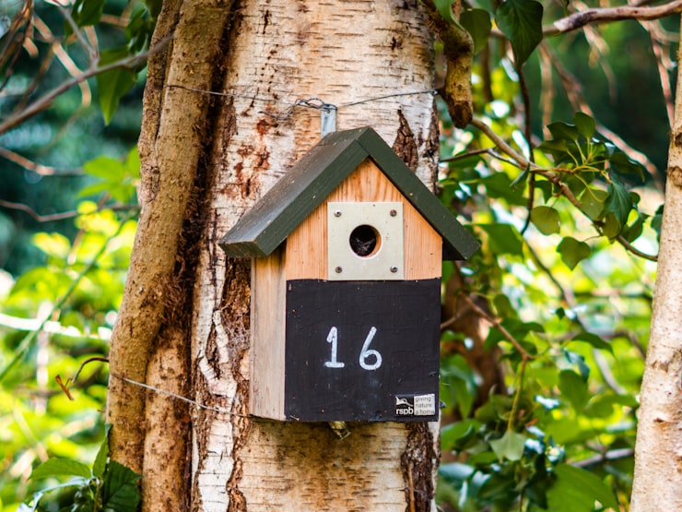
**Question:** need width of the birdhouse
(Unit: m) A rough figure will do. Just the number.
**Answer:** 0.2

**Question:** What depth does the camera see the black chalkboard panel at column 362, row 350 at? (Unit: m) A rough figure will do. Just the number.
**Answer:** 1.3

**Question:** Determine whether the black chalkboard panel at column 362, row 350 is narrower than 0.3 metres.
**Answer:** Yes

